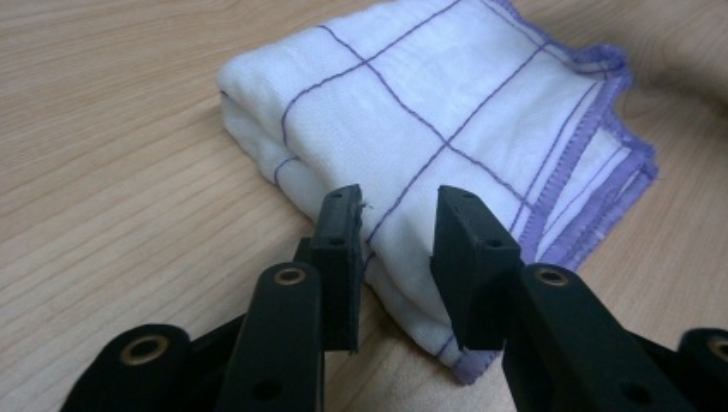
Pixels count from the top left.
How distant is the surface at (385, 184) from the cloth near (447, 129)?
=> 4.2 centimeters
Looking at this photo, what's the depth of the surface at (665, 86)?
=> 21.4 centimeters
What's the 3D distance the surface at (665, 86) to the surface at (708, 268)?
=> 12.4 centimeters
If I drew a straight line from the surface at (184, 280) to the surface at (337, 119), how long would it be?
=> 6.6 centimeters
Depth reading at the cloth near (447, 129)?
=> 13.2 centimeters
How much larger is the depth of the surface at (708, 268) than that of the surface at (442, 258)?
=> 5.6 centimeters
